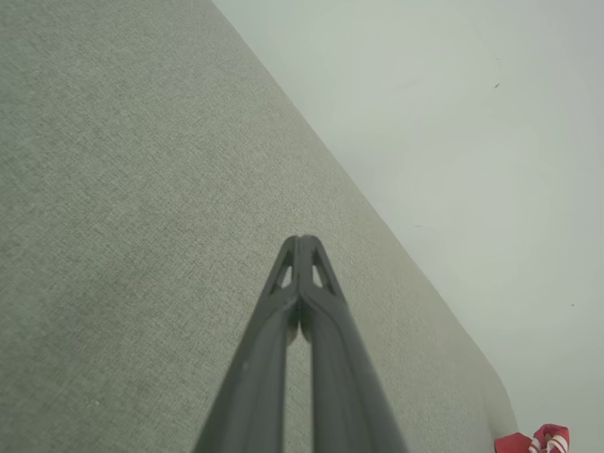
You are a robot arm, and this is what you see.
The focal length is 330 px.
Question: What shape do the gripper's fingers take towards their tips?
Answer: Tapered, narrowing to a point

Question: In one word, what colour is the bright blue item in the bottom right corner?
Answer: Red

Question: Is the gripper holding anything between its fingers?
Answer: No, it's empty

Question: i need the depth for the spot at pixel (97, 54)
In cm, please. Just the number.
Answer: 19.0

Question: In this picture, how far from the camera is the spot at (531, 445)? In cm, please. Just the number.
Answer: 41.6

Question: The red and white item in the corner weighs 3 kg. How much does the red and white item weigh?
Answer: 3 kg

